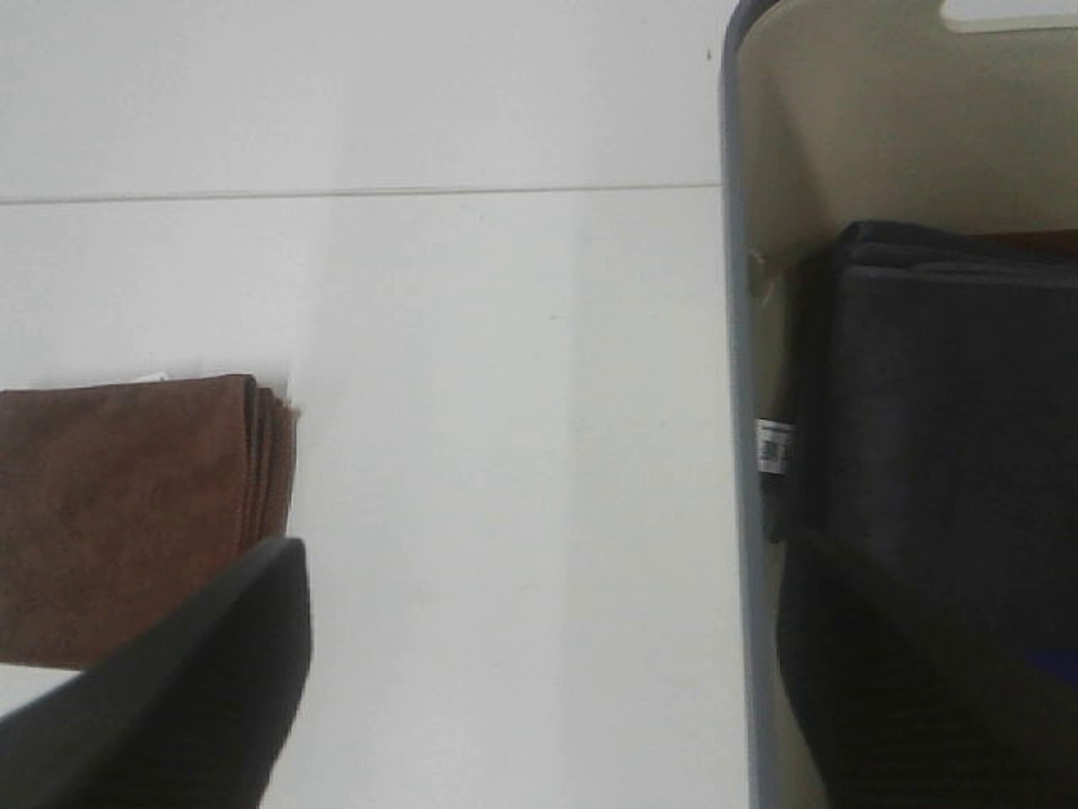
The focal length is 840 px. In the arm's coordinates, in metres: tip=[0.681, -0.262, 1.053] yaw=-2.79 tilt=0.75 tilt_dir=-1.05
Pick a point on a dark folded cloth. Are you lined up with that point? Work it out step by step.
Dark folded cloth: pixel (944, 407)
Spot straight below the gripper: (627, 673)
Offset right in the picture ≈ 0.152 m
Offset up in the picture ≈ 0.113 m
Picture right, in the arm's axes = (cos(yaw), sin(yaw)) = (cos(-2.79), sin(-2.79)) = (-0.939, -0.344)
Picture up, in the arm's axes = (-sin(yaw), cos(yaw)) = (0.344, -0.939)
Move = offset right * picture right + offset up * picture up = 0.152 * (-0.939, -0.344) + 0.113 * (0.344, -0.939) = (-0.104, -0.158) m
Target = tip + move = (0.681, -0.262) + (-0.104, -0.158) = (0.577, -0.420) m
Distance to move = sqrt((-0.104)^2 + (-0.158)^2) = 0.189 m
Lined up (within 0.02 m)? 0.189 >= 0.02, so no
